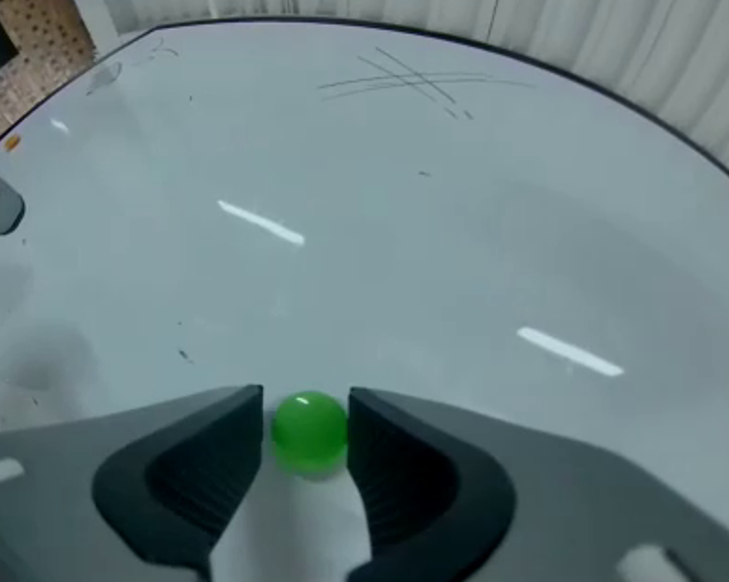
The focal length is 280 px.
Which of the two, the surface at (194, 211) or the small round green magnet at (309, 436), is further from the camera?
the surface at (194, 211)
